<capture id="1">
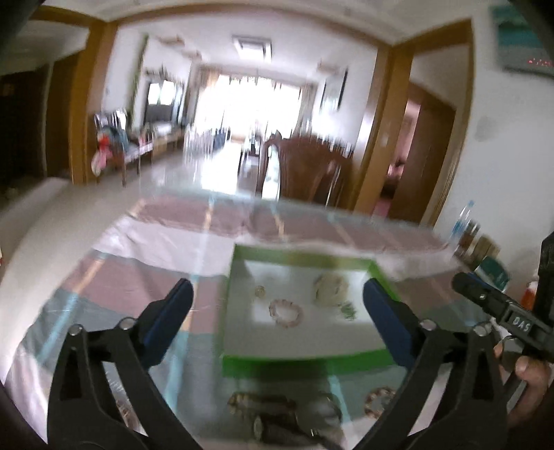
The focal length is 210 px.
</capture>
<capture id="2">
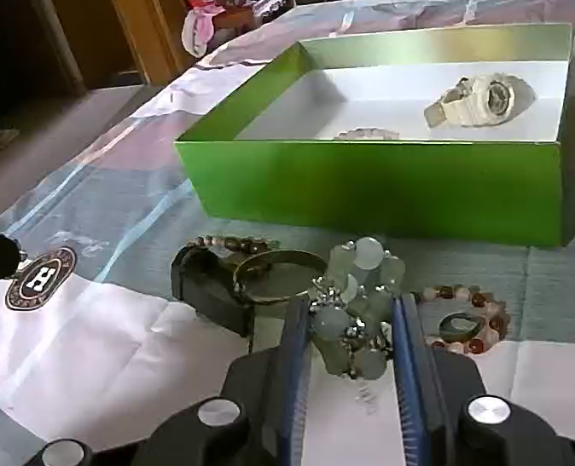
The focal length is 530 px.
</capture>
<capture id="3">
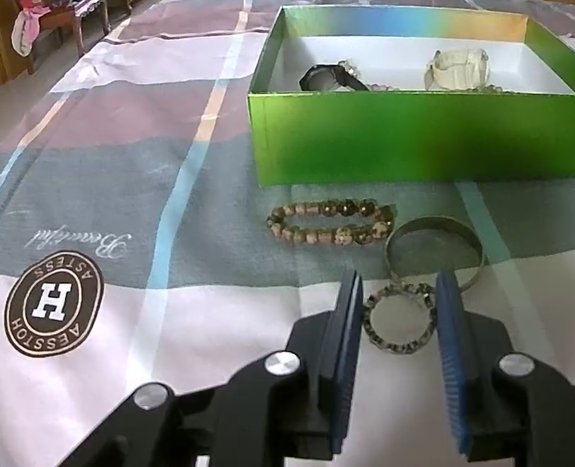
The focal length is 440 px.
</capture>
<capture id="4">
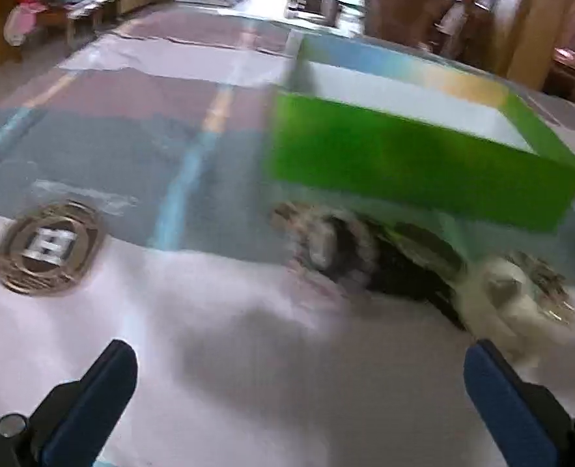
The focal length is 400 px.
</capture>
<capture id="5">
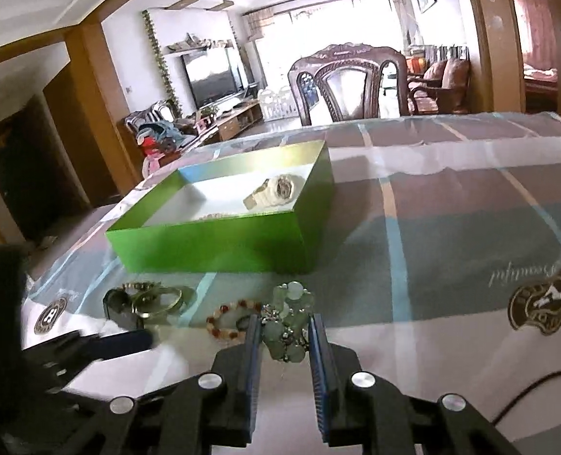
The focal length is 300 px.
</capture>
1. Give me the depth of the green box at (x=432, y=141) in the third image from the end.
27 centimetres
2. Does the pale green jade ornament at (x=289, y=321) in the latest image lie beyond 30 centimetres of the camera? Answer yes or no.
No
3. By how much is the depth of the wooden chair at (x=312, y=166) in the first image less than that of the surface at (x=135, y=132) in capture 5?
197 centimetres
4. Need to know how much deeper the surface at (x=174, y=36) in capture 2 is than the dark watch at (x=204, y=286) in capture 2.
297 centimetres
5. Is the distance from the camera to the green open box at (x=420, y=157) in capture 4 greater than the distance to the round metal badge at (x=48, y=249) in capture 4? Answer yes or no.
Yes
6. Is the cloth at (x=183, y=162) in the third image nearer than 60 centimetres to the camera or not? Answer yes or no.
Yes
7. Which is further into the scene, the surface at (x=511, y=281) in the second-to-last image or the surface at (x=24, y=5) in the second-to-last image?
The surface at (x=24, y=5) in the second-to-last image
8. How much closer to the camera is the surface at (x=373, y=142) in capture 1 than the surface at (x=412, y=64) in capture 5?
166 centimetres
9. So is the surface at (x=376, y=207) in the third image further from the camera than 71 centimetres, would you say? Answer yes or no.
No
